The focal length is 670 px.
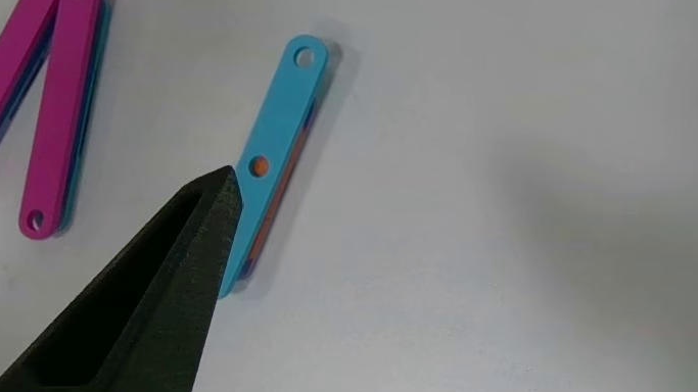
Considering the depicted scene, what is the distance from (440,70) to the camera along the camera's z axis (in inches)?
10.97

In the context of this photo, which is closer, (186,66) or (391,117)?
(391,117)

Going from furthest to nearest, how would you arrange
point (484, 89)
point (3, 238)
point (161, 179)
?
point (3, 238) → point (161, 179) → point (484, 89)

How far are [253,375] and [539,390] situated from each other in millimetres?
120

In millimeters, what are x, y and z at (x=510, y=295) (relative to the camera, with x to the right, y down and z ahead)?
(63, 39, 254)

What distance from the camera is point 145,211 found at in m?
0.320

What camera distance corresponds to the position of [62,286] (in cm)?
33.1

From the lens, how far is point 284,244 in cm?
29.2

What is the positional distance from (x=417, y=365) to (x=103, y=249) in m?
0.159

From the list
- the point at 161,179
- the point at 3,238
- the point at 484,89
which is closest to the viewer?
the point at 484,89

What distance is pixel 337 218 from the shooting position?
0.935 ft

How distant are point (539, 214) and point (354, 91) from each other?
0.316 feet

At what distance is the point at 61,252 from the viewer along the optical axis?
333mm

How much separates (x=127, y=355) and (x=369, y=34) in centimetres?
23.2

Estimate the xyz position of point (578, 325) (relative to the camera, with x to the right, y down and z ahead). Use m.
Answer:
(0.087, 0.049, 0.242)

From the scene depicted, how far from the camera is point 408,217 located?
0.274 metres

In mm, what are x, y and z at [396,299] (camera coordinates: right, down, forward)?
(20, 42, 270)

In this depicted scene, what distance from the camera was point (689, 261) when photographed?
0.231 metres

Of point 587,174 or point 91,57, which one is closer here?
point 587,174

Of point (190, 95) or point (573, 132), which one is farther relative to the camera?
point (190, 95)

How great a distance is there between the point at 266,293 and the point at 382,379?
6.3 centimetres

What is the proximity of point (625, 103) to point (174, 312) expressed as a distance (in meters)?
0.208

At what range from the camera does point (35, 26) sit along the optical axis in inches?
13.56
